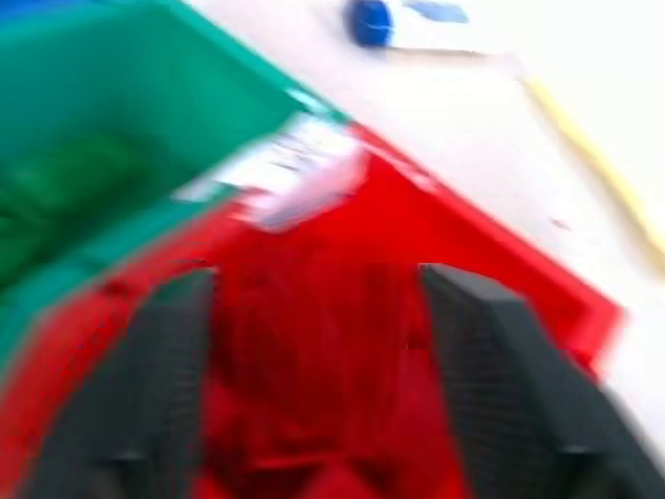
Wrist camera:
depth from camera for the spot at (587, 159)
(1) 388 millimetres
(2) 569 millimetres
(1)
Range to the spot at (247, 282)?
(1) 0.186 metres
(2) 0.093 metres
(1)
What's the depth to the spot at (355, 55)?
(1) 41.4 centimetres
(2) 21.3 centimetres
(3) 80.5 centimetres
(1)
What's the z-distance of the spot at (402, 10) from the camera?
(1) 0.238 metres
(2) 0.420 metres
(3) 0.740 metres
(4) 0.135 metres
(2)
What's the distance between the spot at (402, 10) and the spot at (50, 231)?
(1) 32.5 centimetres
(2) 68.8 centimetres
(1)
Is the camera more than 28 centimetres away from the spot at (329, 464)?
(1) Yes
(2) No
(2)
